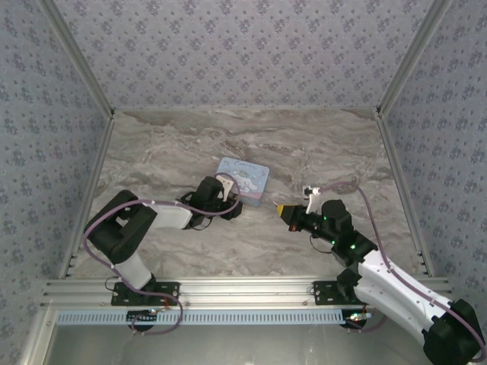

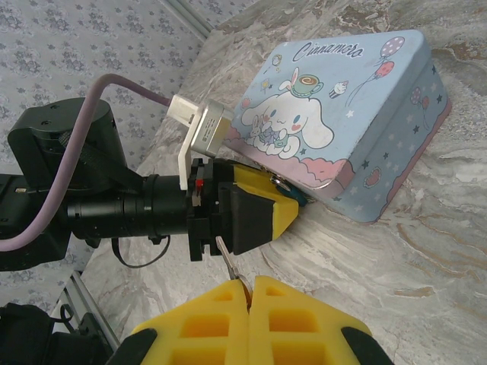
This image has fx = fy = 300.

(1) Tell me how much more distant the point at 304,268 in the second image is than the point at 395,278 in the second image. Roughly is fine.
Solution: 56 mm
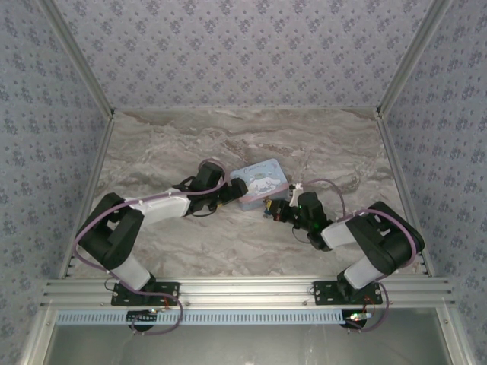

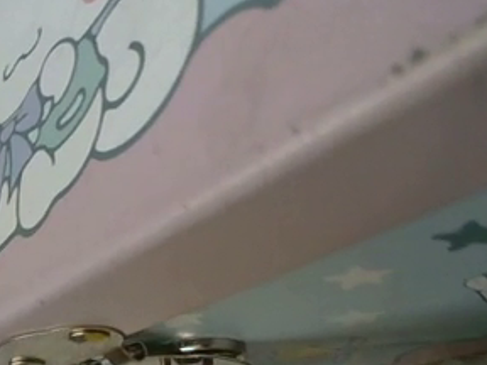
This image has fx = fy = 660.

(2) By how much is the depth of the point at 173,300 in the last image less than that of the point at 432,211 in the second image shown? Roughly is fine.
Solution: 136 mm
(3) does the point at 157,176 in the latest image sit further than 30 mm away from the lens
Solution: yes
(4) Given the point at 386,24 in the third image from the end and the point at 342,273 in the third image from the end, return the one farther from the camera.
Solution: the point at 386,24 in the third image from the end
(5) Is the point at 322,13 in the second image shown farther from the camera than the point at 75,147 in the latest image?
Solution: yes
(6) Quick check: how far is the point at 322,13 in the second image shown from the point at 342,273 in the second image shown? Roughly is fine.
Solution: 388 mm
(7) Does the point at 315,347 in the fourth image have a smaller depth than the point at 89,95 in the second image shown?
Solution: yes
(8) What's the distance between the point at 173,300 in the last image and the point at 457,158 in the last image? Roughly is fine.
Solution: 36 mm
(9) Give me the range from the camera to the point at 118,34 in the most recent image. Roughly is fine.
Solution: 76 mm
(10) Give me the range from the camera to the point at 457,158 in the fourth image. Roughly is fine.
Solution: 51 mm
